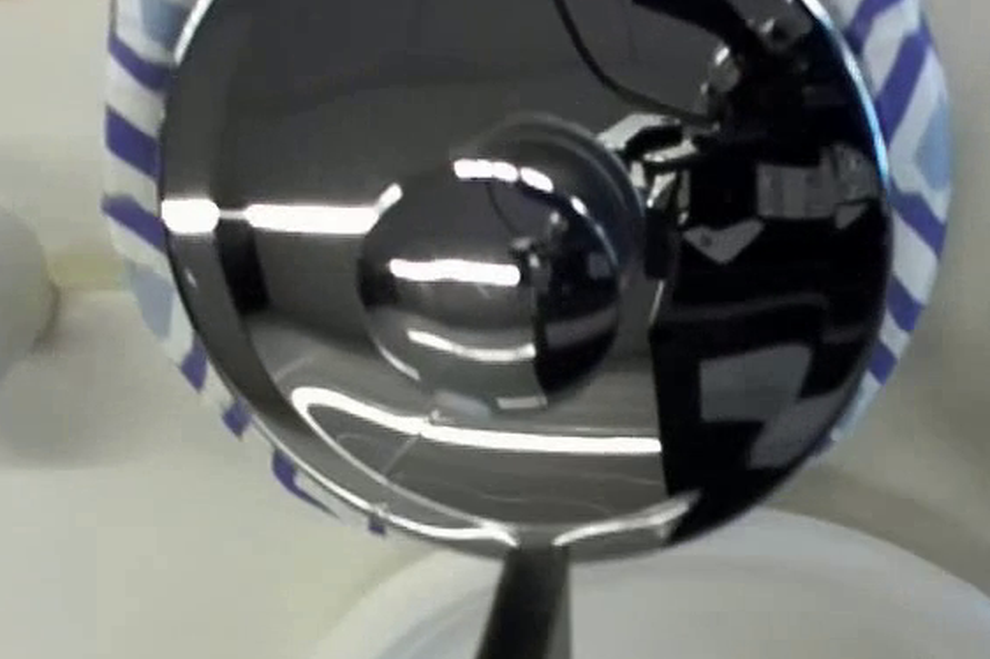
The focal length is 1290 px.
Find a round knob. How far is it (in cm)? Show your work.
Pixel: (508, 238)
Opposite edges: (378, 346), (636, 205)
Size in pixels = √((636 − 378)² + (346 − 205)²) = 294 px
Real size ≈ 5.3 cm
Distance = focal length × real size ÷ size in pixels = 1290 × 5.3 ÷ 294 = 23.3 cm
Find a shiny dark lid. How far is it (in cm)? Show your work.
Pixel: (524, 168)
Opposite edges: (161, 180), (884, 205)
Size in pixels = √((884 − 161)² + (205 − 180)²) = 723 px
Real size ≈ 12.4 cm
Distance = focal length × real size ÷ size in pixels = 1290 × 12.4 ÷ 723 = 22.1 cm
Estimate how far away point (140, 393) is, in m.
0.30
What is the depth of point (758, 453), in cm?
23.4
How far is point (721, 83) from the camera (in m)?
0.21
